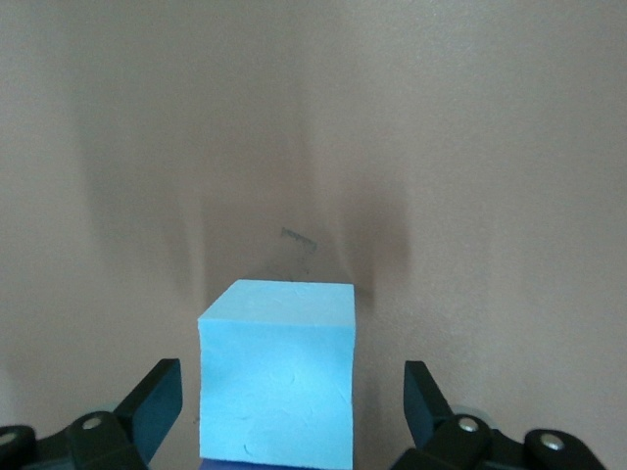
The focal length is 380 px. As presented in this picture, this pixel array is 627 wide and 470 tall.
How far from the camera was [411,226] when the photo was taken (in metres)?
0.189

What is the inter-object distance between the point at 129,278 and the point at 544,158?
220mm

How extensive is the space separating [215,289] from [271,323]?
7.7 centimetres

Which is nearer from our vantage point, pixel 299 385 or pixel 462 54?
pixel 299 385

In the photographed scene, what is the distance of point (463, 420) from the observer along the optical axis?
0.107 metres

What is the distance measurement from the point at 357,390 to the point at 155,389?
0.369ft

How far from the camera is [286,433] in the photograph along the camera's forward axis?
13.9 centimetres

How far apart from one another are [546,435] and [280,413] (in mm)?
85

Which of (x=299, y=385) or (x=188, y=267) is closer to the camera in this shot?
(x=299, y=385)

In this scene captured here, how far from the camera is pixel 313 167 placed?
0.189m

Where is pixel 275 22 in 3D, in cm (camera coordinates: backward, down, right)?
(-18.1, -10.4, -2.0)

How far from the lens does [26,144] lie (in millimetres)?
198

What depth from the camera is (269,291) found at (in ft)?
0.581

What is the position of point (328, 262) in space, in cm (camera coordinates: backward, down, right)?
(-19.5, 1.2, 0.6)

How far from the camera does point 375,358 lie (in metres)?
0.200

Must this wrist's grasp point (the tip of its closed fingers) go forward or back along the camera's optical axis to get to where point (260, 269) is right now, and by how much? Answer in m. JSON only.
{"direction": "forward", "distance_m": 0.034}

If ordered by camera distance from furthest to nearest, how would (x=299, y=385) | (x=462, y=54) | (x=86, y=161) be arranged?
(x=86, y=161) → (x=462, y=54) → (x=299, y=385)

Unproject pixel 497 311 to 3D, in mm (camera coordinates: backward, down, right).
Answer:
(-192, 37, 92)

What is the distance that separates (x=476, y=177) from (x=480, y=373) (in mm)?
101

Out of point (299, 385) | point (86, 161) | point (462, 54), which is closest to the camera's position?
point (299, 385)

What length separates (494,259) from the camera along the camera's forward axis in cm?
18.9

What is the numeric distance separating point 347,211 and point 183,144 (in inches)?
3.53

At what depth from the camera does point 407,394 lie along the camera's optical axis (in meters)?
0.145

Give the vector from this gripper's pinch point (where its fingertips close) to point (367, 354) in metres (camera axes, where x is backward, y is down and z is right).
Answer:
(-0.036, -0.001, 0.037)

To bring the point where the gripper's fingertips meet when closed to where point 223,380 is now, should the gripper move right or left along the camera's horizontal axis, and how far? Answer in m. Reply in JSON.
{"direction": "left", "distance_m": 0.024}

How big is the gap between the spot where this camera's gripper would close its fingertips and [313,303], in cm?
3.6
